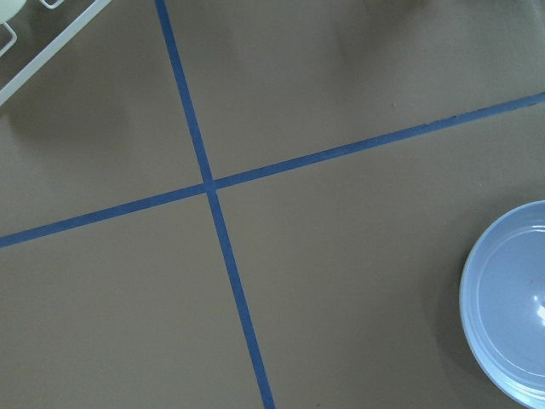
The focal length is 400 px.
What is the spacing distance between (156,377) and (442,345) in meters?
0.291

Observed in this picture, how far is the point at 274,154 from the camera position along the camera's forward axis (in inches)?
16.71

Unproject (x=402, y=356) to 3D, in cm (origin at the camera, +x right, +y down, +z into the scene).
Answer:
(13.1, 15.1, 40.0)

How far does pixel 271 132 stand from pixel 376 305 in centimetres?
21.3

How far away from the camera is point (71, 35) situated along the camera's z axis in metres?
0.421

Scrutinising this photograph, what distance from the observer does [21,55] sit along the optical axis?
41.8 centimetres

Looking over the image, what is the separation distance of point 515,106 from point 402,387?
0.318 meters

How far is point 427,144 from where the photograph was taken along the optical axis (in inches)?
16.70

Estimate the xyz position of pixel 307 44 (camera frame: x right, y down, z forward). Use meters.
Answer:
(0.039, -0.180, 0.441)

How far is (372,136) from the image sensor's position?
0.425 m

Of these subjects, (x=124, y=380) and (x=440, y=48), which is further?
(x=440, y=48)

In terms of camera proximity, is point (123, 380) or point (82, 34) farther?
point (82, 34)

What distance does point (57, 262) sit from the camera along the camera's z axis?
16.26 inches

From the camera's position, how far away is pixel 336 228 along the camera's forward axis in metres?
0.416

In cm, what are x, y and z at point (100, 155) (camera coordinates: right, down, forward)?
(-18.5, -5.5, 42.5)

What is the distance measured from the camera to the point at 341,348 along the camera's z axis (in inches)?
15.83

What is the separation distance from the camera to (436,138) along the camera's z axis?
1.393 ft

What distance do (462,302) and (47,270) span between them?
41.7 cm

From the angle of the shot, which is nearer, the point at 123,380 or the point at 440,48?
the point at 123,380

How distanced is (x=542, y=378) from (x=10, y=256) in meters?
0.545

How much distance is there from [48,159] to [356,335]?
1.228 ft
